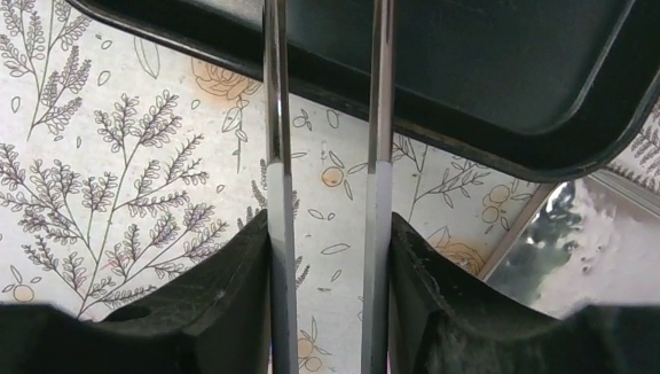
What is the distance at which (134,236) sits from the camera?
21.9 centimetres

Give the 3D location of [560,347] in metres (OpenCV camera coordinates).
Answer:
(0.019, 0.013, 0.040)

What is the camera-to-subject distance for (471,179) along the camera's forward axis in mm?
223

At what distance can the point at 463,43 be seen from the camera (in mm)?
201

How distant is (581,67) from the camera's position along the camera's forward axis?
208 mm

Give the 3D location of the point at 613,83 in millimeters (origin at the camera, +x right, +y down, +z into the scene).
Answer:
(118, -43, 202)

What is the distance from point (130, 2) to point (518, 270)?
203mm

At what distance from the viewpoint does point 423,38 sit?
7.83 inches

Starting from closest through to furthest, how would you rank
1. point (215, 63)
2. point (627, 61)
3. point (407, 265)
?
1. point (407, 265)
2. point (215, 63)
3. point (627, 61)

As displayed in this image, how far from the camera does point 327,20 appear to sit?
193 millimetres

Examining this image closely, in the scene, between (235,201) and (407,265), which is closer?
(407,265)

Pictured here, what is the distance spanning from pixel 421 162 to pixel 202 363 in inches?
6.61

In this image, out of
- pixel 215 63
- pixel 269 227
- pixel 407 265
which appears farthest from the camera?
pixel 215 63

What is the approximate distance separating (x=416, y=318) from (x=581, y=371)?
5.2 cm

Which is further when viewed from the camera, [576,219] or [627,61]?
[576,219]

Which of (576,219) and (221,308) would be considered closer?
(221,308)

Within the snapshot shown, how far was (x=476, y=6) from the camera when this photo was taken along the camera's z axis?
0.20m

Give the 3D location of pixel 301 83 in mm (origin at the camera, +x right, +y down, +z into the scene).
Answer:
(-10, -38, 179)

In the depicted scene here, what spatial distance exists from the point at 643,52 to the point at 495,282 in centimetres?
11.9

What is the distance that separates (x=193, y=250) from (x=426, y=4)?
0.478 ft

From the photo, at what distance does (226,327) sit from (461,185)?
16.6 centimetres

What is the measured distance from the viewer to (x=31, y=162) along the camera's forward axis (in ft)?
0.67

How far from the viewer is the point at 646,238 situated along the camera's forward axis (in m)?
0.24
